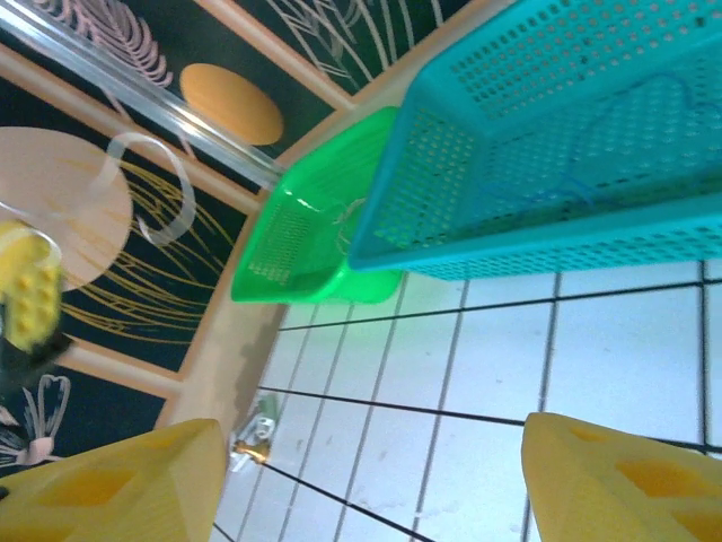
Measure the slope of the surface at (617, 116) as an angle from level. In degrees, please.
2
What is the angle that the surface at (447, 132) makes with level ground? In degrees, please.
79
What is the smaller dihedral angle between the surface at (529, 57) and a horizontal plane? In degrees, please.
80
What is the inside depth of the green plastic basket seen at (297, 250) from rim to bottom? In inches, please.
4
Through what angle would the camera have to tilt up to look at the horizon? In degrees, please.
28
